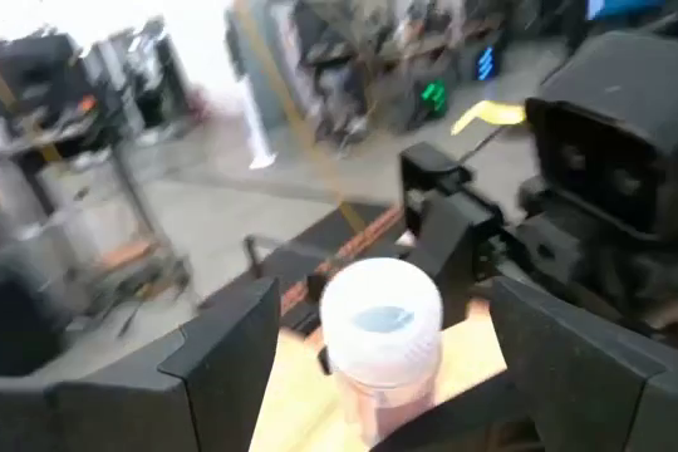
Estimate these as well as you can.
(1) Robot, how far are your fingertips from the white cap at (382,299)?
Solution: Looks like 0.6 centimetres.
